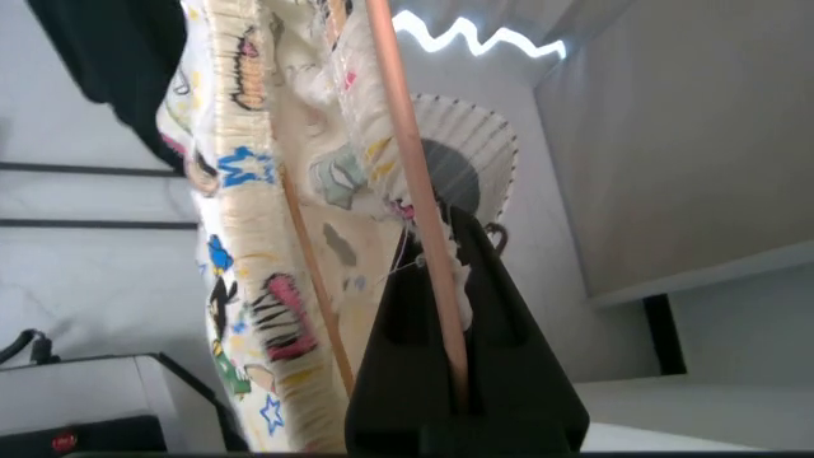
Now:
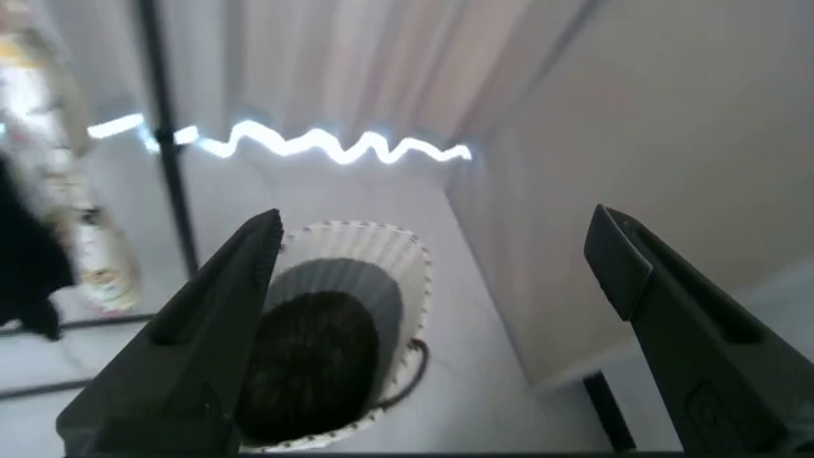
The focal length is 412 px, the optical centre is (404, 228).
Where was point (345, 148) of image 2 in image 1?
[435, 33]
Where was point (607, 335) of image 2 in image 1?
[687, 257]
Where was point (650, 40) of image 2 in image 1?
out of view
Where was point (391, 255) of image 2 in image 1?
[476, 140]
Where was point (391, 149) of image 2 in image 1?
[482, 39]
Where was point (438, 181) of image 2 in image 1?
[527, 79]
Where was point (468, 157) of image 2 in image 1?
[563, 55]
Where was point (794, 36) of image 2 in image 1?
out of view
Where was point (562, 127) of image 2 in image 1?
[690, 22]
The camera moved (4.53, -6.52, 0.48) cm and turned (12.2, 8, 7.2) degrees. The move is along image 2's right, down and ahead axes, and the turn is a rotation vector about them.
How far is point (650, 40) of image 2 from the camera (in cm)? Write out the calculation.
Same point in image 1: out of view, so can't triangulate
Depth by eye: about 93.5 cm
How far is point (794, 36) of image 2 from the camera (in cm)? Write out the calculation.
Same point in image 1: out of view, so can't triangulate
Depth by eye: about 71.4 cm
